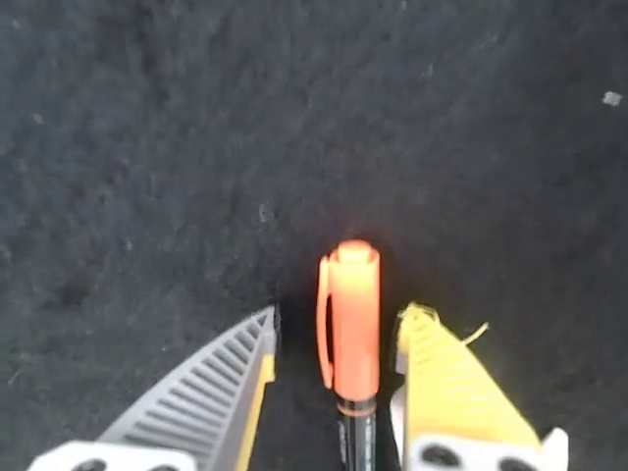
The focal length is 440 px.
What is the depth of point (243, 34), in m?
0.106
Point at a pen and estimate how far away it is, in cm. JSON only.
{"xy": [349, 272], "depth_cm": 11.7}
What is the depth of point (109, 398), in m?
0.140
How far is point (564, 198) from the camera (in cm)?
12.1
